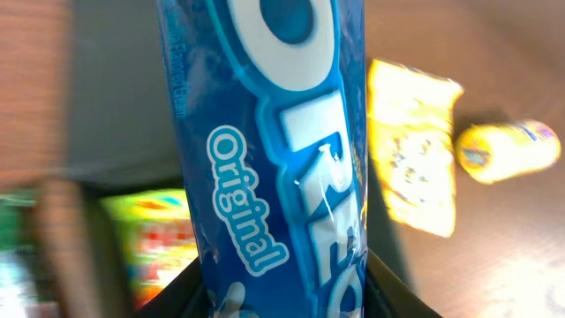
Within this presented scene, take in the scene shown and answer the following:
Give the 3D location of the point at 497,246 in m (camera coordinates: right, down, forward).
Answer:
(0.248, 0.101, 0.332)

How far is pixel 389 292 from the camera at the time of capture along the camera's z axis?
0.063 meters

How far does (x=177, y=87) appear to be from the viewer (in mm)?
56

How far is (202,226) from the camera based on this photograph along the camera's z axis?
6.1 centimetres

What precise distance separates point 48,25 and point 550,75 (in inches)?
24.35

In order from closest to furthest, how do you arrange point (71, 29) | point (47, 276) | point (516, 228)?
1. point (47, 276)
2. point (71, 29)
3. point (516, 228)

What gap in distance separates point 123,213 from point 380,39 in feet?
1.056

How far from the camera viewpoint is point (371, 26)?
33.7 cm

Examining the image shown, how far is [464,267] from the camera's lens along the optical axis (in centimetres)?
31.3

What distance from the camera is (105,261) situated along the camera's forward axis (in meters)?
0.213

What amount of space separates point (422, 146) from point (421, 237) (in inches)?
3.83

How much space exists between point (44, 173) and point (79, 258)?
0.228 feet

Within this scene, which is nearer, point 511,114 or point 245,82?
point 245,82

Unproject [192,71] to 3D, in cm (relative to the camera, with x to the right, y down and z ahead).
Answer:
(-1.8, -1.7, 5.4)

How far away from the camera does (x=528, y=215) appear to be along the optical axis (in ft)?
1.165

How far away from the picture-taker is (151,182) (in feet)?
0.750

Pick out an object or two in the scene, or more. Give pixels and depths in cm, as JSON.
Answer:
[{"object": "blue Oreo packet", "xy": [282, 159], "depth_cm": 5.5}]
